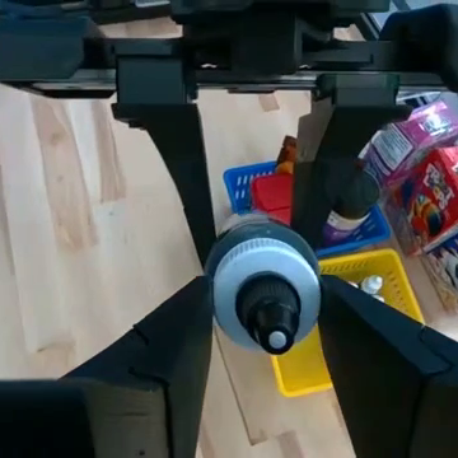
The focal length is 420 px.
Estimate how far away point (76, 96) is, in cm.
18.6
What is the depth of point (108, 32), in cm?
58.1
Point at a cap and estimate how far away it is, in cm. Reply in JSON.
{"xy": [263, 286], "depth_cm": 9.3}
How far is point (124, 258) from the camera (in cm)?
44.0
